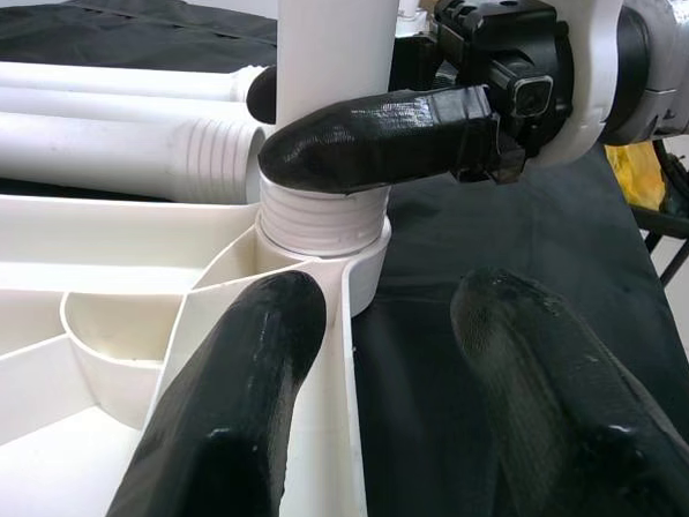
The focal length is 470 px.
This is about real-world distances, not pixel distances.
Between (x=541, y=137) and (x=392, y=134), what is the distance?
0.05 m

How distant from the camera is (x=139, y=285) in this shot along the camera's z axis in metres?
0.21

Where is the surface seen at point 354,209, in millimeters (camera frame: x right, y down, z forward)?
(4, -19, 181)

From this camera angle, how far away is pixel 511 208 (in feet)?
1.07

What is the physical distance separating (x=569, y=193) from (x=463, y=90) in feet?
0.82

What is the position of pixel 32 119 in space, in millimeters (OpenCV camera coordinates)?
(-175, -78, 262)

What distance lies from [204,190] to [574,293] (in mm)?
208

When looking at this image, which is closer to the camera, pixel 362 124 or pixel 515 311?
pixel 515 311

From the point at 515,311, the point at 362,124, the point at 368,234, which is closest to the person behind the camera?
the point at 515,311

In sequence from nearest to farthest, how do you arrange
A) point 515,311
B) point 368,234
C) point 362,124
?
point 515,311
point 362,124
point 368,234

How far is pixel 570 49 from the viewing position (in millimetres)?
141

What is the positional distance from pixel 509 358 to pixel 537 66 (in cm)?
10.5

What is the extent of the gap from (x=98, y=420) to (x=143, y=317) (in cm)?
3.8

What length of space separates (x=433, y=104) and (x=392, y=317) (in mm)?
117

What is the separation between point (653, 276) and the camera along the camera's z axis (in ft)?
0.90

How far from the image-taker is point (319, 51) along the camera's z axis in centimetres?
14.5

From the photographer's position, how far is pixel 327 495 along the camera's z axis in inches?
5.66

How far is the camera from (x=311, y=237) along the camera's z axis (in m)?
0.19

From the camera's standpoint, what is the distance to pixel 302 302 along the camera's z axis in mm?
87

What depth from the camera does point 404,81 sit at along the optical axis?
0.16m

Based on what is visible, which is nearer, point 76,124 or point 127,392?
point 127,392

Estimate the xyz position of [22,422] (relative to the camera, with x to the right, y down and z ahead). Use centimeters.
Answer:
(-10.9, 5.6, 15.6)

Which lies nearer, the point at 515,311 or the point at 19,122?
the point at 515,311
